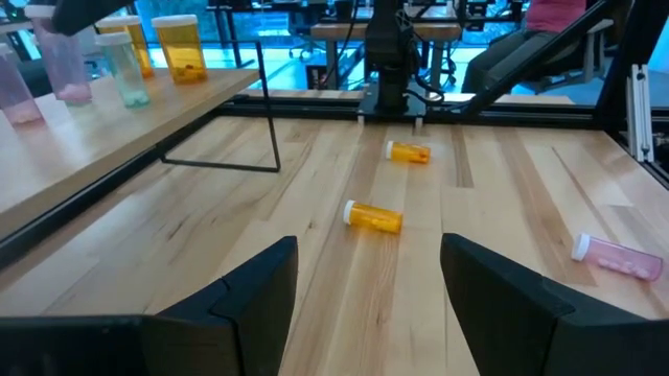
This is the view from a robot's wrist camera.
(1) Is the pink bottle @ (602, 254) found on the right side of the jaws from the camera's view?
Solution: yes
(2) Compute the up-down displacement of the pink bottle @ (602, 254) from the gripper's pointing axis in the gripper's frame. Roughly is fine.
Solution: Jog 0.11 meters down.
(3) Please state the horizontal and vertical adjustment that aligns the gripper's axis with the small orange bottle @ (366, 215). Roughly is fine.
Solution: Move 0.02 meters right and 0.10 meters down.
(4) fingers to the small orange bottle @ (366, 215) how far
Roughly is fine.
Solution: I'd put it at 0.27 meters.
